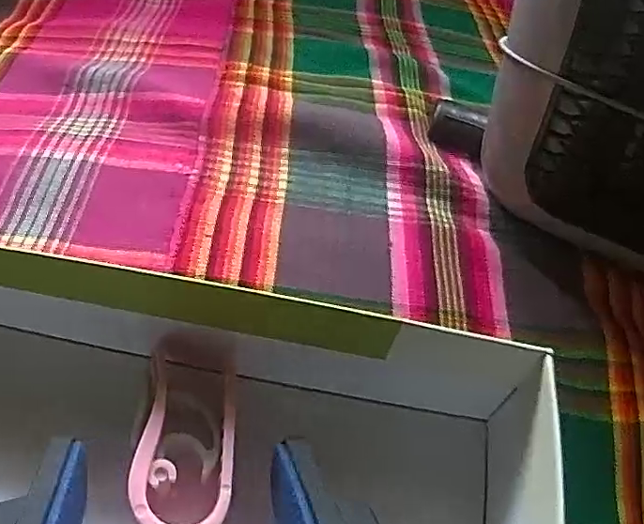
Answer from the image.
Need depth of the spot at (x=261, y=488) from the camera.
129 mm, roughly.

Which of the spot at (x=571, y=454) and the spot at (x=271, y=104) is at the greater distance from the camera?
The farther one is the spot at (x=271, y=104).

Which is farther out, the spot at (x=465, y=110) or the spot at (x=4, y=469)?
The spot at (x=465, y=110) is deeper.

